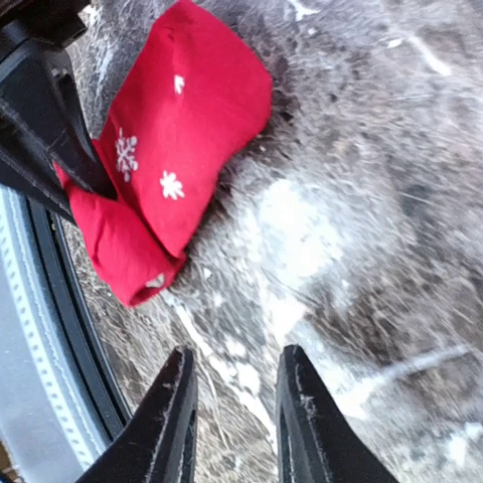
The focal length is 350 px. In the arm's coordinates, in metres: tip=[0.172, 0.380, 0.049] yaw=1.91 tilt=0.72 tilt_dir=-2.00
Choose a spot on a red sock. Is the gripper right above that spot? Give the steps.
Red sock: pixel (191, 103)
Going straight down, the gripper lands at: (304, 316)
Gap right in the picture ≈ -0.034 m
Gap up in the picture ≈ 0.072 m
Picture right, in the arm's axes = (cos(yaw), sin(yaw)) = (cos(1.91), sin(1.91)) = (-0.333, 0.943)
Picture up, in the arm's axes = (-sin(yaw), cos(yaw)) = (-0.943, -0.333)
Move = gap right * picture right + gap up * picture up = -0.034 * (-0.333, 0.943) + 0.072 * (-0.943, -0.333) = (-0.057, -0.056) m
Goal = tip + move = (0.172, 0.380) + (-0.057, -0.056) = (0.115, 0.324) m
Distance to move = sqrt((-0.057)^2 + (-0.056)^2) = 0.080 m
Lined up (within 0.02 m)? 0.080 >= 0.02, so no
